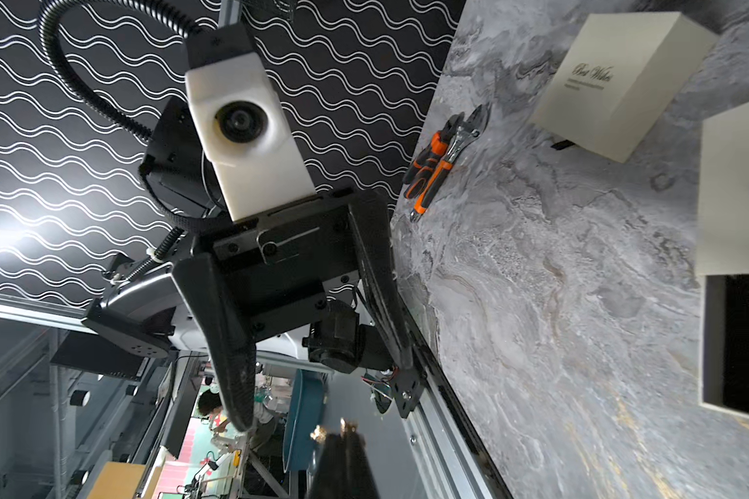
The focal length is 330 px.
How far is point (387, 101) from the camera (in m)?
0.681
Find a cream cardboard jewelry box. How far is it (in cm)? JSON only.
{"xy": [631, 61], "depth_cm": 21.8}
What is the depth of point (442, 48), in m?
0.657
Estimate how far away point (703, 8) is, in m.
0.217
